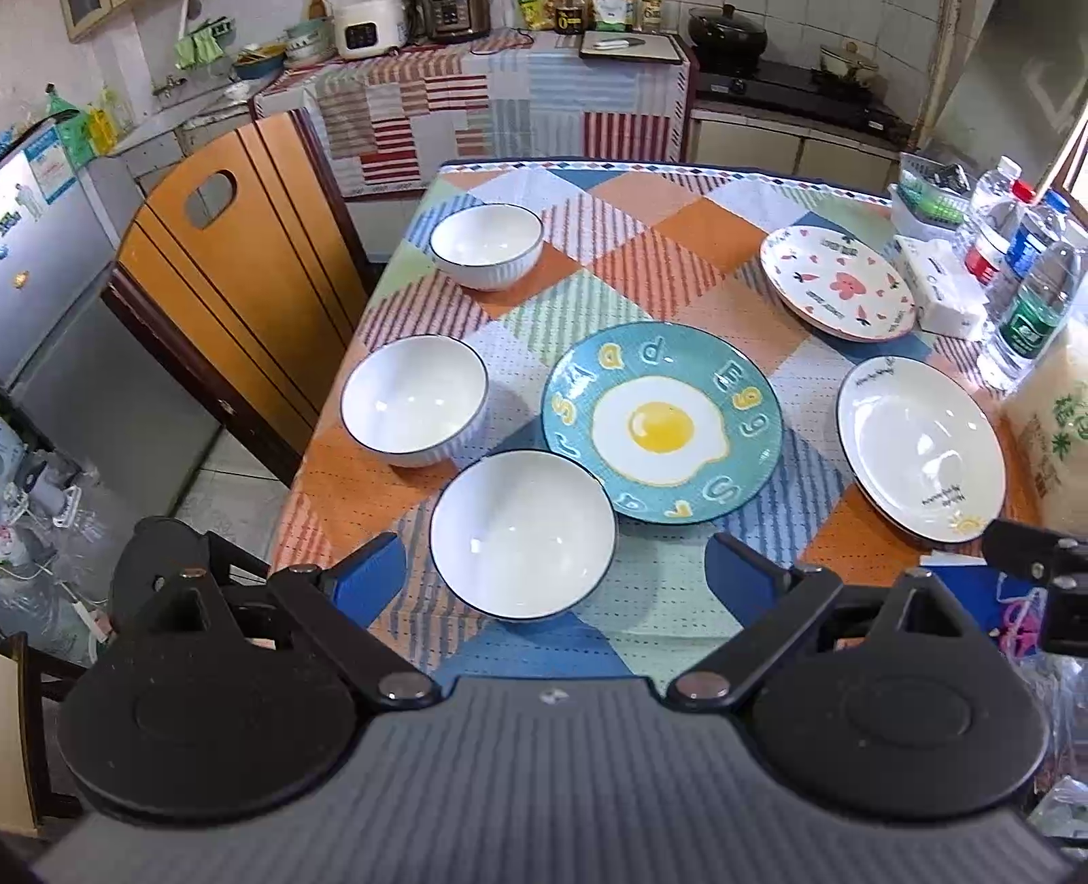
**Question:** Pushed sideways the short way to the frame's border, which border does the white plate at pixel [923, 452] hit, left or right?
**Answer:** Right.

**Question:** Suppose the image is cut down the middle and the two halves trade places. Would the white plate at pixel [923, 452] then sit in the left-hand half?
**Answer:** Yes.

